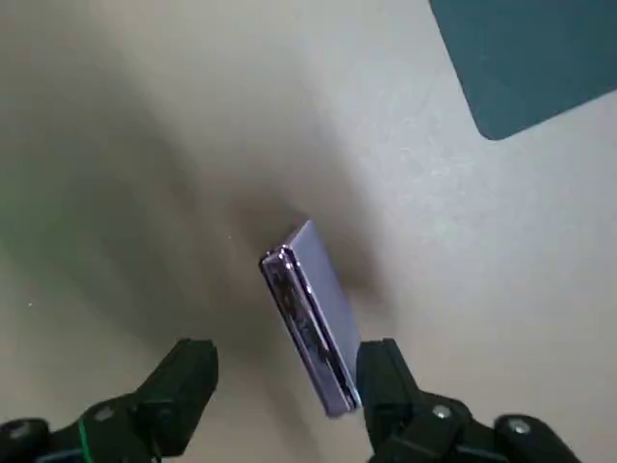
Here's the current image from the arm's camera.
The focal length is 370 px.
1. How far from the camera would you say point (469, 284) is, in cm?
Measured from the camera, point (469, 284) is 22.5 centimeters away.
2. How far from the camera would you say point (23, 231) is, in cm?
Measured from the camera, point (23, 231) is 24.8 centimeters away.
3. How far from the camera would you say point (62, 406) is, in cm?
Measured from the camera, point (62, 406) is 27.0 centimeters away.
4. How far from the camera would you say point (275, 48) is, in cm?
Measured from the camera, point (275, 48) is 21.2 centimeters away.
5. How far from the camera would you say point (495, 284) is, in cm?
Measured from the camera, point (495, 284) is 22.3 centimeters away.
